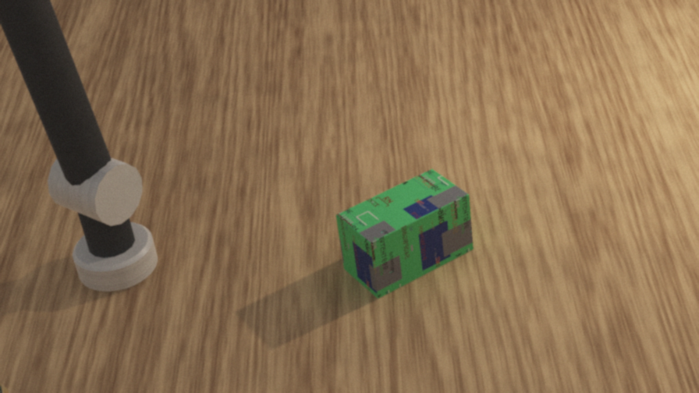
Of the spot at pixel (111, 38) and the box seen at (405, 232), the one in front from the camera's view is the box seen at (405, 232).
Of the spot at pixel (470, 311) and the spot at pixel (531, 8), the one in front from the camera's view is the spot at pixel (470, 311).
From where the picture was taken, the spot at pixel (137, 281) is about one hundred thirty-five centimetres away.
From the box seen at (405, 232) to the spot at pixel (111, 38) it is seventy-five centimetres.
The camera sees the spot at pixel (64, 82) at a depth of one hundred twenty-one centimetres.
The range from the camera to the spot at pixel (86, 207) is one hundred twenty-nine centimetres.
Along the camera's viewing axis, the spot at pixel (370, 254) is one hundred twenty-six centimetres out.
